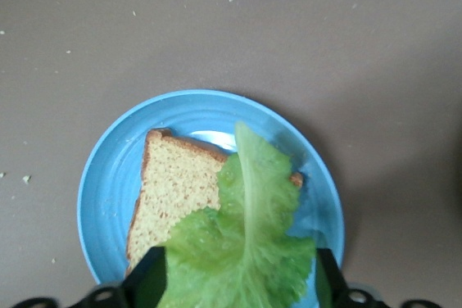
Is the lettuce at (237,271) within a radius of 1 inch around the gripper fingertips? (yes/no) No
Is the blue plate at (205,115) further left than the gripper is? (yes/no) Yes
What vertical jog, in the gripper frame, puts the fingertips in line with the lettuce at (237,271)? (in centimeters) Down: 2.7 centimeters
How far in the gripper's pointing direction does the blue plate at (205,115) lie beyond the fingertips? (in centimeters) Around 6.9 centimeters
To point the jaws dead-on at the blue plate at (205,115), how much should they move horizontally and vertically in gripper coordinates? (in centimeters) Left: 3.0 centimeters, up: 7.4 centimeters
